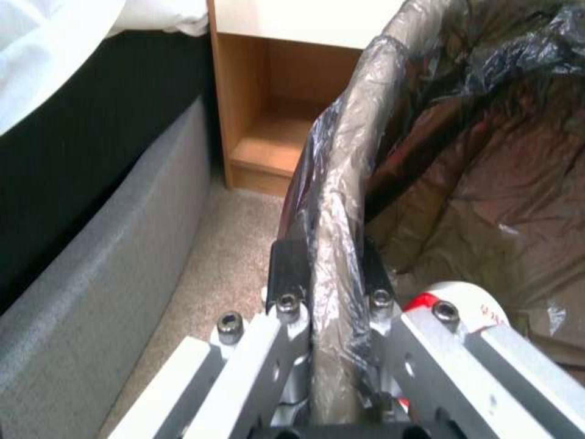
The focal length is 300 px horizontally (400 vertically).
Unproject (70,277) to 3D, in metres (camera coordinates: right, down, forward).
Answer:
(-0.251, 0.047, 0.334)

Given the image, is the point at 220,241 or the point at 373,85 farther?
the point at 220,241

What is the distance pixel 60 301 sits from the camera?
0.314 metres

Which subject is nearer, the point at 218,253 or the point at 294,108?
the point at 218,253

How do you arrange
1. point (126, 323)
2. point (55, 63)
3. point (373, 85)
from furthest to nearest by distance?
point (126, 323), point (55, 63), point (373, 85)

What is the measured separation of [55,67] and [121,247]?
22.0 centimetres

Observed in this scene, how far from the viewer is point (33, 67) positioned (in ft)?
0.657

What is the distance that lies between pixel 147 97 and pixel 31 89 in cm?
26.9

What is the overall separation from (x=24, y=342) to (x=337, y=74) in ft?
2.503

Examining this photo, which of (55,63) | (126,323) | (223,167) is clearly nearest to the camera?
(55,63)

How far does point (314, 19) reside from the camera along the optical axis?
50.2cm

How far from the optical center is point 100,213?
0.398 meters

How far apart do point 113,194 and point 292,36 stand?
0.357 metres

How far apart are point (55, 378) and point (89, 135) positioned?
8.40 inches

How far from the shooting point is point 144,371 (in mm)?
451

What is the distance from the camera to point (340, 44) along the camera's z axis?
517 mm

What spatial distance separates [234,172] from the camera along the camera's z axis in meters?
0.718

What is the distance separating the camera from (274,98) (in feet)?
2.865

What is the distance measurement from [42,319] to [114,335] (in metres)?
0.110

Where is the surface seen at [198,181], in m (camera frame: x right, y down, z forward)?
(-0.201, -0.066, 0.641)

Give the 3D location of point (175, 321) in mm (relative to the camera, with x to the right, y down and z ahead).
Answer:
(-200, 129, 511)

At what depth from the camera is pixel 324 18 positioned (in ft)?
1.627

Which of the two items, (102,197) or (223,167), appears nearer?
(102,197)
